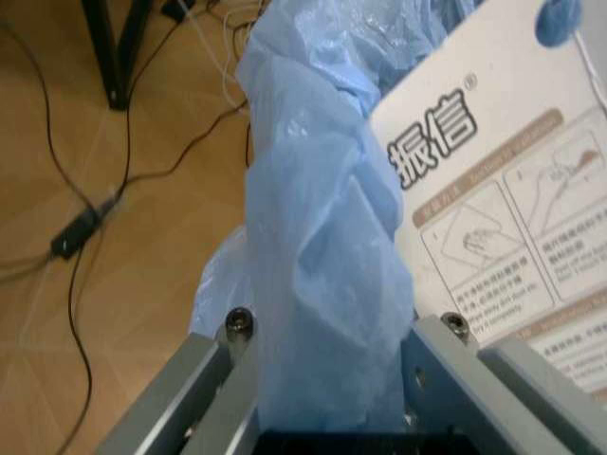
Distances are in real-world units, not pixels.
### What distance is there between point x=194, y=267 and point x=70, y=20? Reply in plain English.
approx 96.7 cm

### What depth would a depth sensor at the camera report for point x=194, y=267? Reply in plain English.
Around 94.3 cm.

### Check whether the distance from the camera to point x=228, y=225 is below 42 cm. Yes or no?
no

### In this image, is point x=183, y=96 over 290 cm away from the camera? Yes or no?
no

